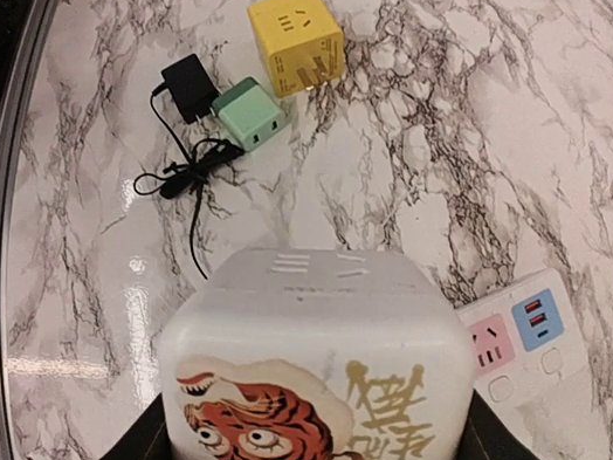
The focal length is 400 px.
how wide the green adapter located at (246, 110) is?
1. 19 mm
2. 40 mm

2.

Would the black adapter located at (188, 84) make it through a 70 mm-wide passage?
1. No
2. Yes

2.

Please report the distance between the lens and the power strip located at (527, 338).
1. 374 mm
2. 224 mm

2.

